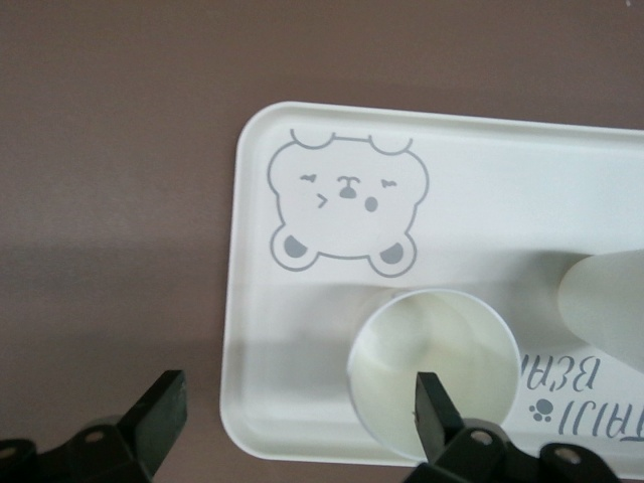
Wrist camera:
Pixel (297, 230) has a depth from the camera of 25.0 cm.
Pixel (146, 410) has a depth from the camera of 12.1 cm.
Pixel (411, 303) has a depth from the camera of 25.0 cm.
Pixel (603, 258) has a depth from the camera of 23.1 cm.
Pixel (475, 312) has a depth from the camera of 20.4 cm.
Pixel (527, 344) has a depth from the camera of 25.4 cm.
